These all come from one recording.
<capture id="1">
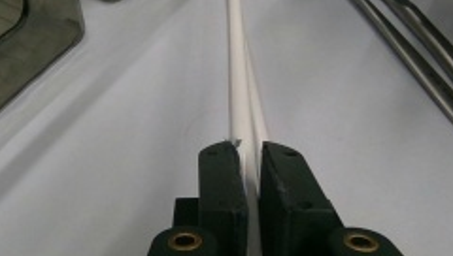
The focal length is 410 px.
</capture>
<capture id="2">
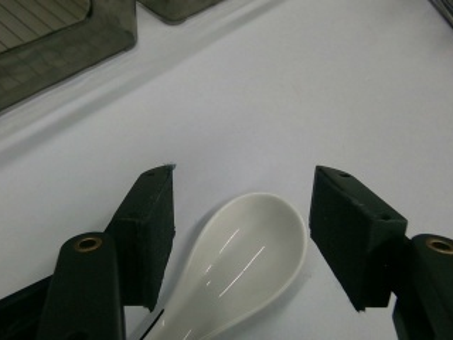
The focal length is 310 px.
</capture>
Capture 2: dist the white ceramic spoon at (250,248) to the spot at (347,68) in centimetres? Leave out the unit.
16.6
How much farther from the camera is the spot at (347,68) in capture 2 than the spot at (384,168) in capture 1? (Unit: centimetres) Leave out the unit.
5.3
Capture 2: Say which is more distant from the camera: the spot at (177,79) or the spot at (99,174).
spot at (177,79)
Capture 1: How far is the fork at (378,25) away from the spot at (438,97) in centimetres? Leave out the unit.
5.6
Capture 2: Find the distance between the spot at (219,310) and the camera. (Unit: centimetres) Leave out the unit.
13.1
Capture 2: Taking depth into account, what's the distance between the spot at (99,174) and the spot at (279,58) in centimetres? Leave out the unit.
15.4
